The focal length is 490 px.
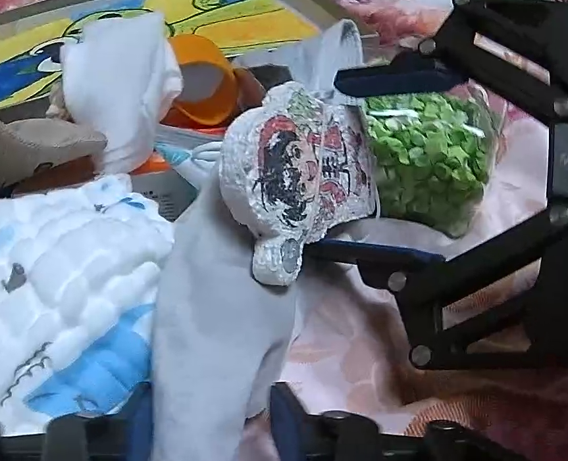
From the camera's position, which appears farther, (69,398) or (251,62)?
(251,62)

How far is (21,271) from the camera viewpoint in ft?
0.502

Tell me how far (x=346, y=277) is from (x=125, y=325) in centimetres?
9.7

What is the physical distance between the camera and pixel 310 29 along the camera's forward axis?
17.57 inches

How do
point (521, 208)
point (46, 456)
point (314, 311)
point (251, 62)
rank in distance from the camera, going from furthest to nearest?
point (521, 208), point (251, 62), point (314, 311), point (46, 456)

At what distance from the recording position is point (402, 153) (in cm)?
25.7

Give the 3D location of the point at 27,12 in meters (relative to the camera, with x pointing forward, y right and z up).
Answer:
(0.447, -0.267, 0.246)

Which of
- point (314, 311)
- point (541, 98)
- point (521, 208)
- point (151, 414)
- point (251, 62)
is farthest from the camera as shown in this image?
point (521, 208)

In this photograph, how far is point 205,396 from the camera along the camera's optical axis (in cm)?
13.7

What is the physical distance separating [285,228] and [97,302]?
0.228 feet

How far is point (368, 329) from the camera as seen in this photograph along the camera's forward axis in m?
0.192

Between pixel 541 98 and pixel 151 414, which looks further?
pixel 541 98

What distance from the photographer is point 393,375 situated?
0.600 feet

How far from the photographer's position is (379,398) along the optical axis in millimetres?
177

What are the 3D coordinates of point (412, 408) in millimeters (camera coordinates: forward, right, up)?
(164, 47, -62)

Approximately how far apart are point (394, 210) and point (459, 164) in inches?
1.82

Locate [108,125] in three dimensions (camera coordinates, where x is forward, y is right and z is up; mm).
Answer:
(214, -80, 50)

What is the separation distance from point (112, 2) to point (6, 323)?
0.453 m

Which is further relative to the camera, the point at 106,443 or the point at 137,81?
the point at 137,81

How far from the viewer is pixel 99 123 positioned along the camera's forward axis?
0.711ft

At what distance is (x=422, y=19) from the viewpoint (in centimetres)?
39.3

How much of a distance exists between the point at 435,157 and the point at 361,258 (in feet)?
0.342

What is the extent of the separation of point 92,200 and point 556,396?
0.670ft
